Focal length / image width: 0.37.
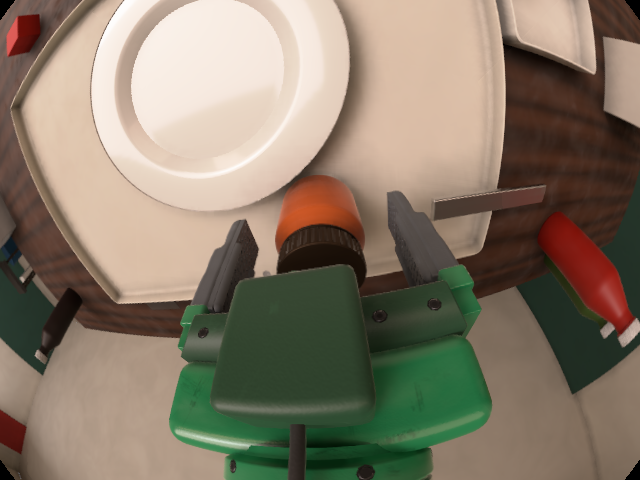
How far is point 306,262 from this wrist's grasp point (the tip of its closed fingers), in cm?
3.5

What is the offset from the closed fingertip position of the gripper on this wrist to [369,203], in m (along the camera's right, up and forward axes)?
(0.048, 0.022, 0.057)

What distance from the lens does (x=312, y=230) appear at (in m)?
0.14

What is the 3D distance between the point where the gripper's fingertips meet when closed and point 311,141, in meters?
0.06

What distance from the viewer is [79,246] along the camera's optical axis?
22.7cm

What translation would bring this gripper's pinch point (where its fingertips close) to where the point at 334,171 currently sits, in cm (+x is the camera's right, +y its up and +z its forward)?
(1.4, 4.7, 3.7)

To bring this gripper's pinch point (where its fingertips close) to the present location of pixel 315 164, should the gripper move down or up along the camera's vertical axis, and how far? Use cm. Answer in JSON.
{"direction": "up", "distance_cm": 5.1}

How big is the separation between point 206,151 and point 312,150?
0.09 m

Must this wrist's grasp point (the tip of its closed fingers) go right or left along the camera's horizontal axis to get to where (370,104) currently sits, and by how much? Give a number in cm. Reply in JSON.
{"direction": "right", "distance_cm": 4.1}

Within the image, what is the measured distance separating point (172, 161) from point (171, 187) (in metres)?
0.02

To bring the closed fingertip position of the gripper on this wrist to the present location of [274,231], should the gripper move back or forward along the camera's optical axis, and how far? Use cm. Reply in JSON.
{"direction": "forward", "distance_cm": 7.3}

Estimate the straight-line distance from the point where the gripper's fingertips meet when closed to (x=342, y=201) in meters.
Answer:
0.02

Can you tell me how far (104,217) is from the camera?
0.21 metres

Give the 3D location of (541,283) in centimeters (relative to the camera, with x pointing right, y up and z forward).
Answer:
(158.1, -31.1, 111.6)

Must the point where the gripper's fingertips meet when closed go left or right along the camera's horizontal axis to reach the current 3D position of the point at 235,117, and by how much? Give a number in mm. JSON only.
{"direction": "left", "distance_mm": 64}

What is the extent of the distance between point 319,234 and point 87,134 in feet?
0.90

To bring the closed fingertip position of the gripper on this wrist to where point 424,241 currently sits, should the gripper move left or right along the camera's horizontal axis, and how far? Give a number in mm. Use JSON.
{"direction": "right", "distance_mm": 49}

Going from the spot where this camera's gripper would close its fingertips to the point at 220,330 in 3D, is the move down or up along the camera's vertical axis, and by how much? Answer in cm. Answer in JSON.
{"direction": "down", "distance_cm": 4.4}

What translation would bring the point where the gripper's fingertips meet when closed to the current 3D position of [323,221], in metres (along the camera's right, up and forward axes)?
(0.003, -0.001, -0.013)

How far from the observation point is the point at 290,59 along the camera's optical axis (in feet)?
0.42
